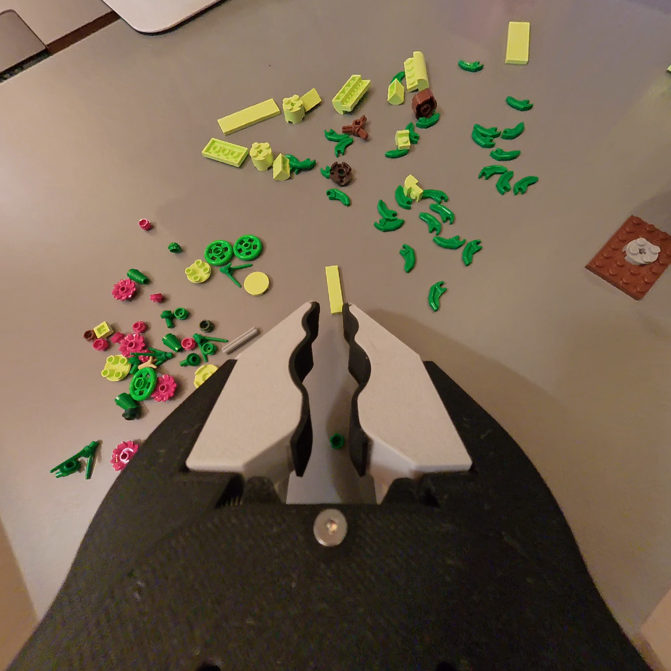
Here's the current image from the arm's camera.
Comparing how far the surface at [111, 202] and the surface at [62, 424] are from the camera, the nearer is the surface at [62, 424].
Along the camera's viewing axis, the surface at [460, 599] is 1.7 inches out.
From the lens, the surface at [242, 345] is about 6.7 inches away.
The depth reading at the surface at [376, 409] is 3.1 inches.
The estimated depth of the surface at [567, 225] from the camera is 7.0 inches.
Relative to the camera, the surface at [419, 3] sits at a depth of 10.2 inches.
